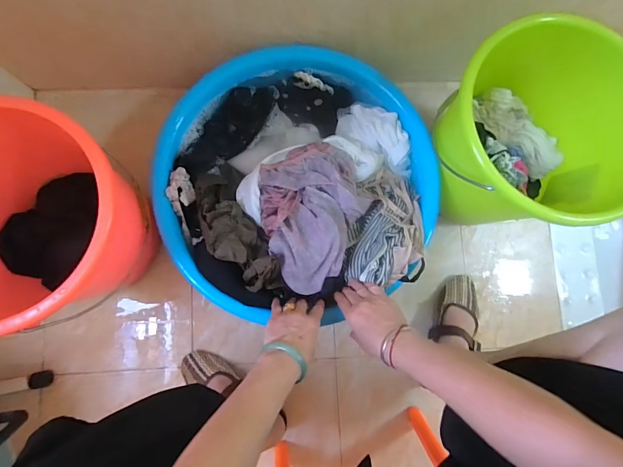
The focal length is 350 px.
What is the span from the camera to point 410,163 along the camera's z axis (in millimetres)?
660

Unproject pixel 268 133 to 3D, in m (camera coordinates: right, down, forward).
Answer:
(-0.080, -0.186, 0.649)

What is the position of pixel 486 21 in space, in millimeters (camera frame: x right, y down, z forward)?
(312, -378, 618)

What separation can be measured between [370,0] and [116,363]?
836mm

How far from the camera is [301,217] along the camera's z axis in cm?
55.6

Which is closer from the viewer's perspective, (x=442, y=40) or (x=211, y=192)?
(x=211, y=192)

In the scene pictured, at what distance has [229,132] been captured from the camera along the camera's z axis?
2.072 ft

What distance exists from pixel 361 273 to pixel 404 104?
0.319m

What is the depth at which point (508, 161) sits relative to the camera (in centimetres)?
65.5

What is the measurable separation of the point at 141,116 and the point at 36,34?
21.8 cm

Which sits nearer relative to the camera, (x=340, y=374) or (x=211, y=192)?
(x=211, y=192)

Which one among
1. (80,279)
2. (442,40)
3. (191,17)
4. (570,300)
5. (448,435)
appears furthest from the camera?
(570,300)

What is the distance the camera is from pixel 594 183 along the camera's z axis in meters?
0.598

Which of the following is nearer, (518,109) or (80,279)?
(80,279)

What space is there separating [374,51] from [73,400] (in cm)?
92.7

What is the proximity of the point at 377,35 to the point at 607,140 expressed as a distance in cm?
44.0

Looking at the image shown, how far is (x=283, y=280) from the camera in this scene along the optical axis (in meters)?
0.558

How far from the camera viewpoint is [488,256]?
0.785 metres

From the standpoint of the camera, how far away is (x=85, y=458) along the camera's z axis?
0.348 meters

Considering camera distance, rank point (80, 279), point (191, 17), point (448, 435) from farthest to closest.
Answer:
point (191, 17) → point (448, 435) → point (80, 279)

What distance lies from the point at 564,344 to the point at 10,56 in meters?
1.022

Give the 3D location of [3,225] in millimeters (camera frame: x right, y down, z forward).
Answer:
(-550, -14, 619)

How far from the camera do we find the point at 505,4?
1.909 ft
